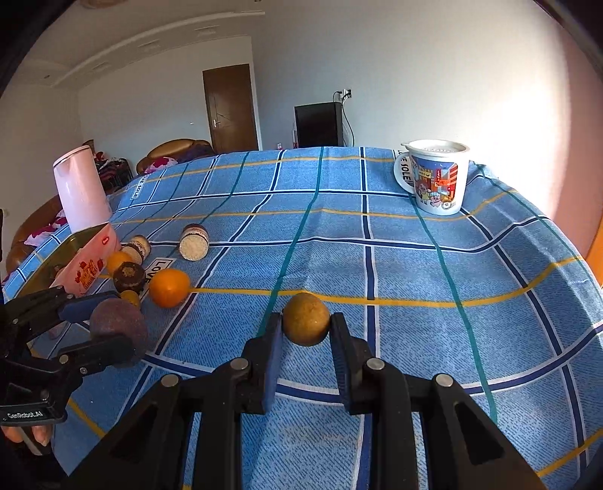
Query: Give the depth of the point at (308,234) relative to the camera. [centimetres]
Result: 25.5 centimetres.
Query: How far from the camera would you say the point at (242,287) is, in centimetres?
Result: 19.5 centimetres.
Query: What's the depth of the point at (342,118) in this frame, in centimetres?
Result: 136.6 centimetres.
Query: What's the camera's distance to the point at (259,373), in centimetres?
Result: 7.5 centimetres.
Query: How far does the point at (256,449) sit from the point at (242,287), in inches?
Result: 5.2 inches.
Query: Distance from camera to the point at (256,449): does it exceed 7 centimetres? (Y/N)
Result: Y.
